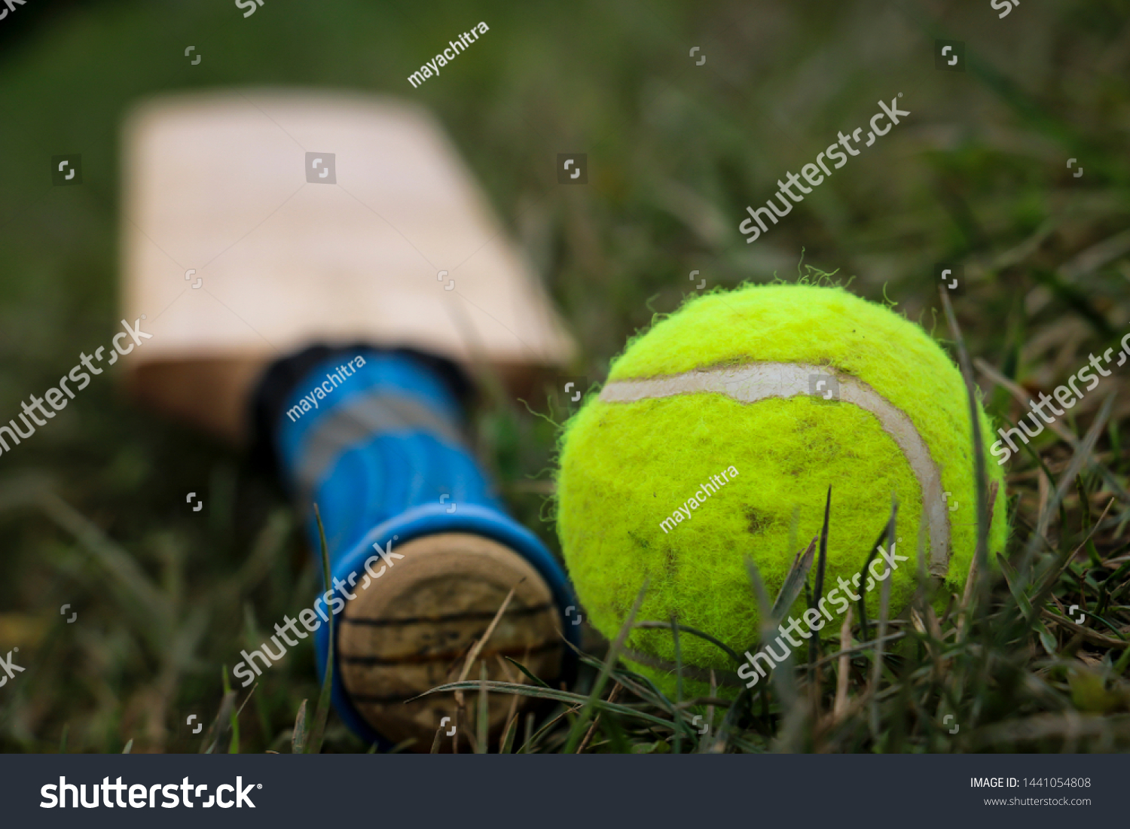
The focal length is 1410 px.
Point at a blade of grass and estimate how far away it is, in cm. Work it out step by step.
Position in the image: (976, 446)
Opposite edges: (942, 286), (985, 609)
Apparent span = √((985 - 942)² + (609 - 286)²) = 326 px
Real span ≈ 4.3 cm
Distance from the camera = focal length · real span / apparent span = 1410 · 4.3 / 326 = 18.6 cm
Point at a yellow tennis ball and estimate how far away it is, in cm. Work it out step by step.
Position in the image: (764, 467)
Opposite edges: (564, 549), (964, 390)
Apparent span = √((964 - 564)² + (549 - 390)²) = 430 px
Real span ≈ 6.1 cm
Distance from the camera = focal length · real span / apparent span = 1410 · 6.1 / 430 = 20.0 cm
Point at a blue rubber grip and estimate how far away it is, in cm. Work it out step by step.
Position in the image: (390, 476)
Opposite edges: (325, 364), (569, 655)
Apparent span = √((569 - 325)² + (655 - 364)²) = 380 px
Real span ≈ 7.1 cm
Distance from the camera = focal length · real span / apparent span = 1410 · 7.1 / 380 = 26.3 cm
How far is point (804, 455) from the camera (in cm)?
19.6
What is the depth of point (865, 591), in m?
0.199
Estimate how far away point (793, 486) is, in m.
0.195
